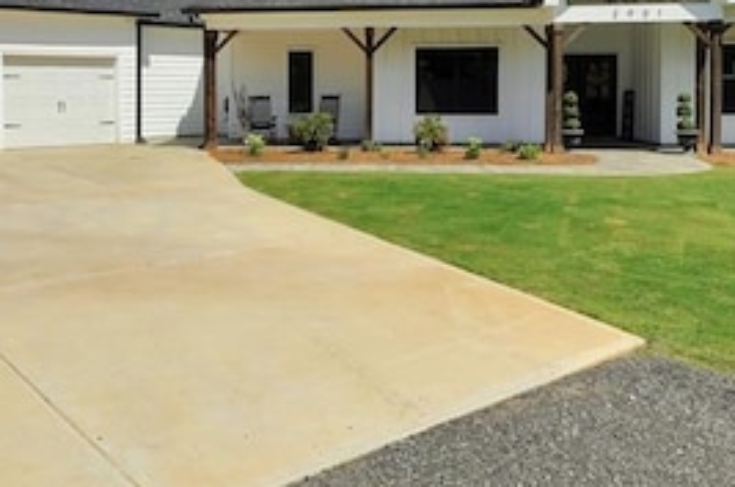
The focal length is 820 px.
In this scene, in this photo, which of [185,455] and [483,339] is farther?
[483,339]

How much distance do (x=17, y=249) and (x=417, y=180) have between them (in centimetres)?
710

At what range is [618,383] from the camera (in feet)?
17.4

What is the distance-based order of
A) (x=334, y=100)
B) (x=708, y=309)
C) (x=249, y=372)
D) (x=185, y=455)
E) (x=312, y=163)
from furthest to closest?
(x=334, y=100)
(x=312, y=163)
(x=708, y=309)
(x=249, y=372)
(x=185, y=455)

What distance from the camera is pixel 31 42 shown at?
58.0 ft

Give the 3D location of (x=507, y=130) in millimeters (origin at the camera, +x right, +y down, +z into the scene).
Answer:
(3061, -2567, 18398)

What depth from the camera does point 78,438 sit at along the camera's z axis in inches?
164

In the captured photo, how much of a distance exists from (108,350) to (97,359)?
0.16 metres

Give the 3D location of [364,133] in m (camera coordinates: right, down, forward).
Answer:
(-0.09, -2.54, 18.50)

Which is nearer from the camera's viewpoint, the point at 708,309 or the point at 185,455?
the point at 185,455

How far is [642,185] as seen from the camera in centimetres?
1305

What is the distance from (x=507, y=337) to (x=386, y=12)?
1184 centimetres

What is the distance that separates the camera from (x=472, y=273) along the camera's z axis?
772cm

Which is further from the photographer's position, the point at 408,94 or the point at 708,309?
the point at 408,94

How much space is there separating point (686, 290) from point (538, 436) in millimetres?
3448

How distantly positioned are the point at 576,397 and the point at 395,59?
14.1 meters

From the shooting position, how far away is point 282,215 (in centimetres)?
1039

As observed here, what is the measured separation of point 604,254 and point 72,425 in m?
5.87

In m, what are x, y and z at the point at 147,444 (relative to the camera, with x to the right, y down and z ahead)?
(-1.10, 0.97, 4.17)

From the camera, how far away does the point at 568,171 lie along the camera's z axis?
14.7 meters

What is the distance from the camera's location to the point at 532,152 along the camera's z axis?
1609 centimetres

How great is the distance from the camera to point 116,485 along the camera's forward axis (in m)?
3.77

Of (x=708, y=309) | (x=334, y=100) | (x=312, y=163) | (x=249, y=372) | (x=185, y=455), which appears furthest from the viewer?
(x=334, y=100)
